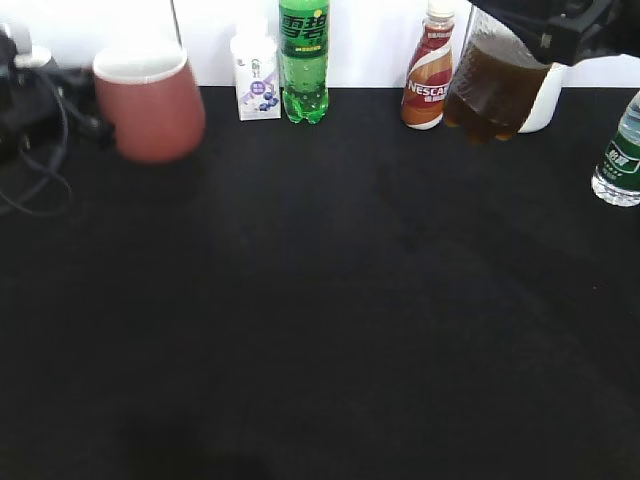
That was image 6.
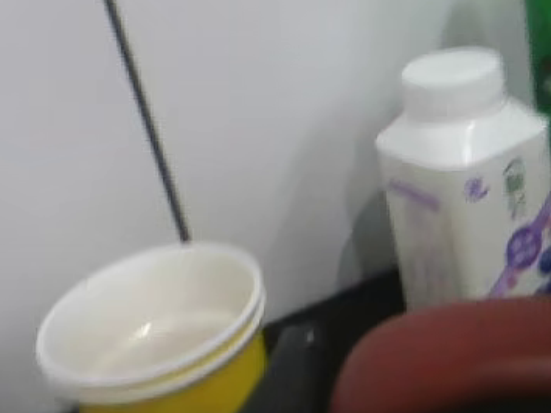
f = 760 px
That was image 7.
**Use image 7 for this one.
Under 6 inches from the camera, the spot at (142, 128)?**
No

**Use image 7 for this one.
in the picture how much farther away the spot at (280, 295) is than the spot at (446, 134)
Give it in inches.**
Approximately 3.0 inches

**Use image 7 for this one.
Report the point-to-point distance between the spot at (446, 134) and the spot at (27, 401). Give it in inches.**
Approximately 7.8 inches

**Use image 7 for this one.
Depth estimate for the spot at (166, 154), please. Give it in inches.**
Approximately 12.2 inches

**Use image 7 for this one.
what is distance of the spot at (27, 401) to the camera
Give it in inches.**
Approximately 12.7 inches

